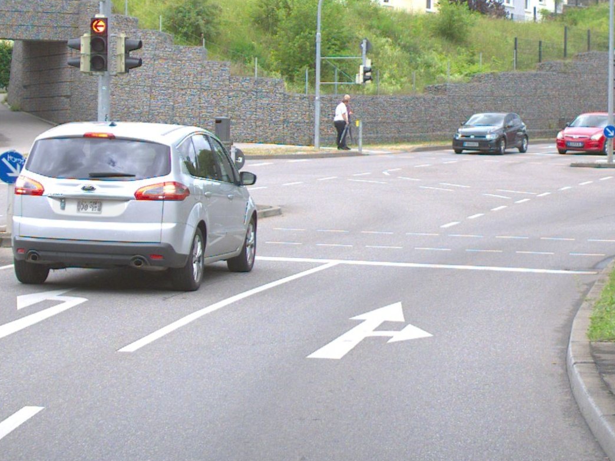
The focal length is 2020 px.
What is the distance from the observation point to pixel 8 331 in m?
15.9

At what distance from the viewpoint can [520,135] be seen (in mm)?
69671

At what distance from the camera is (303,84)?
70831 mm

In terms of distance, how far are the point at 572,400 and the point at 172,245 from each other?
7.18 m

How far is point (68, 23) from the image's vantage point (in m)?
73.7

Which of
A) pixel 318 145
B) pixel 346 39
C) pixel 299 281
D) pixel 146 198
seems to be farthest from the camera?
pixel 346 39

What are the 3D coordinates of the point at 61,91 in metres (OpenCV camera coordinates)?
(-9.33, -5.24, 76.39)

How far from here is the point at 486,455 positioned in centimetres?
1050

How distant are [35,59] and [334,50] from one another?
42.4ft

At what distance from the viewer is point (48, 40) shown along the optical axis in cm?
7762

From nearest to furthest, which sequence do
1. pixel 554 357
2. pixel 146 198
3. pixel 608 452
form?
1. pixel 608 452
2. pixel 554 357
3. pixel 146 198

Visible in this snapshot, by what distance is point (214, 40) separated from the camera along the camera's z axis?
7333cm

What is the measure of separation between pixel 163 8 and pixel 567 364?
2371 inches

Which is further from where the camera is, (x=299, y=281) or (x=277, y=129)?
(x=277, y=129)

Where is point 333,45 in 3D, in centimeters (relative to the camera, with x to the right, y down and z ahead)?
(95, -671, 7336)

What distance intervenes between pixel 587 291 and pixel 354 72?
52.9 metres

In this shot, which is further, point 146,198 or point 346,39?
point 346,39

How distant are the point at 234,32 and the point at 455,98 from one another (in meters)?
9.92

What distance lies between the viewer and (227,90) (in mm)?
70291

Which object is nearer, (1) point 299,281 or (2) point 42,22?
(1) point 299,281

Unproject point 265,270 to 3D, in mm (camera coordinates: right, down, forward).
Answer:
(-465, 448, 22631)

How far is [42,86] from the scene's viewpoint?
7821cm

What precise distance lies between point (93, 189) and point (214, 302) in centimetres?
163
